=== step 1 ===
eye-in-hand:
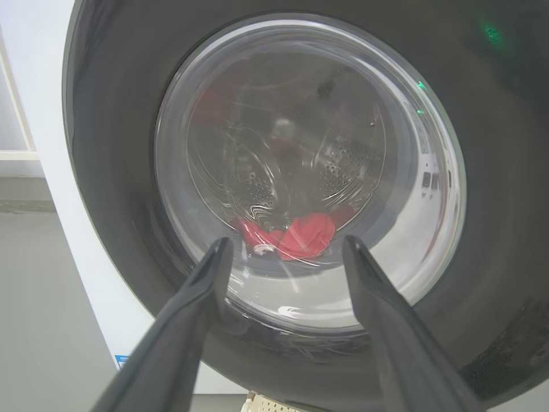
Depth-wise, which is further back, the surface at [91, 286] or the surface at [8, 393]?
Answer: the surface at [8, 393]
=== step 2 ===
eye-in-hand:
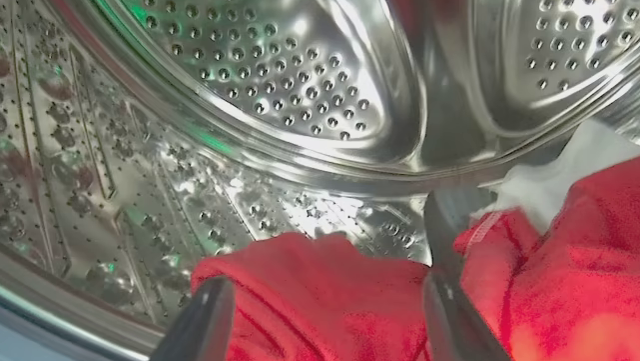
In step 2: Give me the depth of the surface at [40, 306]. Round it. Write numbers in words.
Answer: seventeen centimetres
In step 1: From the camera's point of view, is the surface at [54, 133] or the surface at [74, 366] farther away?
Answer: the surface at [74, 366]
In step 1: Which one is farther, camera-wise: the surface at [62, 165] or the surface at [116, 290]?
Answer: the surface at [116, 290]
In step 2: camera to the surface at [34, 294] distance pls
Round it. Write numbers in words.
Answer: seventeen centimetres
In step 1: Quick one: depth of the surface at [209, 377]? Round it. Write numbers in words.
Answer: forty-seven centimetres
